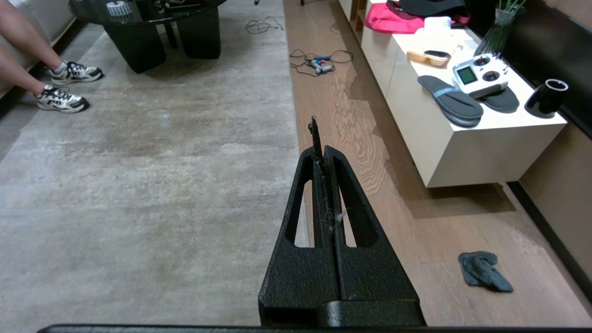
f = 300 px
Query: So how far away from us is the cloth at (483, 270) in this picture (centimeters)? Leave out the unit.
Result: 98.6
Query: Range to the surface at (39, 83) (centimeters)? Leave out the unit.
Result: 158.9
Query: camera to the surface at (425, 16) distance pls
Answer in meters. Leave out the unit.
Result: 1.417
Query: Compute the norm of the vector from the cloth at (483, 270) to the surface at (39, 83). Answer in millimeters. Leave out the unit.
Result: 2231
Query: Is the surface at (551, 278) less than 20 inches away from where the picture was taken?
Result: No.
